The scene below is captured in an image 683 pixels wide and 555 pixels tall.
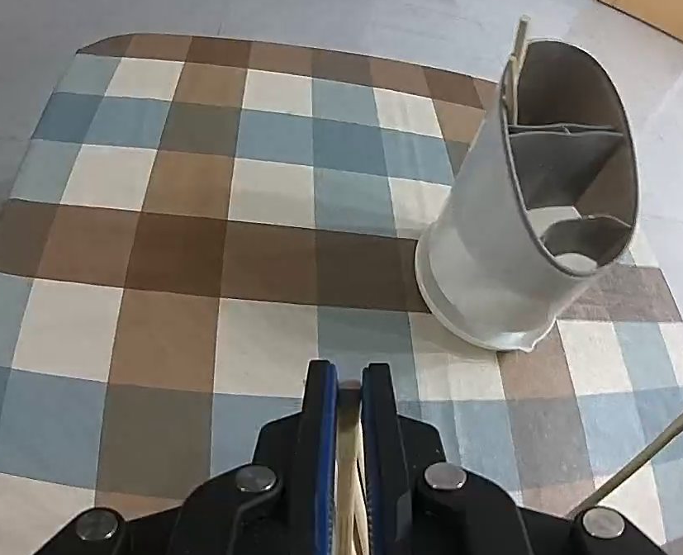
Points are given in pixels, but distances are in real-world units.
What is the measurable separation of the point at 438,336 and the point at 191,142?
23.5 cm

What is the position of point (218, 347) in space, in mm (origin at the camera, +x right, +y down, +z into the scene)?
(-72, 41, 291)

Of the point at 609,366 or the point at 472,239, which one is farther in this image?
the point at 609,366

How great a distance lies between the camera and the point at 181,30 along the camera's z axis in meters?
1.031

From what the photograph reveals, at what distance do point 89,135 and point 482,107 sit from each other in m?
0.383

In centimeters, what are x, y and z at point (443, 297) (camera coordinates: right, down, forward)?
(6.4, 1.3, 31.4)

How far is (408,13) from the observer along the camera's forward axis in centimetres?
133.9

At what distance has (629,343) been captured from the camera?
371 mm

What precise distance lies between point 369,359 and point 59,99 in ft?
1.088

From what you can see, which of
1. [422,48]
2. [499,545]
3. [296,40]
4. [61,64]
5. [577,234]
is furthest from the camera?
[422,48]

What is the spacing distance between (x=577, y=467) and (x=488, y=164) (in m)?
0.209

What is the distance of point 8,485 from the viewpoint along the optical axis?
0.212 meters

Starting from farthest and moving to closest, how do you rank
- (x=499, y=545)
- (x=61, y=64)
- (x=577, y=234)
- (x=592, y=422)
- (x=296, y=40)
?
(x=296, y=40) > (x=61, y=64) > (x=592, y=422) > (x=577, y=234) > (x=499, y=545)

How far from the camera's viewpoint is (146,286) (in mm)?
300

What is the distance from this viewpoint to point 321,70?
0.468 meters

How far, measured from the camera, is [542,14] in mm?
1663

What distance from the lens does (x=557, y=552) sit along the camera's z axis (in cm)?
6.6

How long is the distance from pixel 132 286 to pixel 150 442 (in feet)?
0.323

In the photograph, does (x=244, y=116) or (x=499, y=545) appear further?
(x=244, y=116)

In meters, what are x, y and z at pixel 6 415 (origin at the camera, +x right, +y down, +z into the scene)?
(-0.186, 0.079, 0.232)

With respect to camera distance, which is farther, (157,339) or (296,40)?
(296,40)

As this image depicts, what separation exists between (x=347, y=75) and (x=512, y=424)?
353 mm

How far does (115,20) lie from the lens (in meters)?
1.008
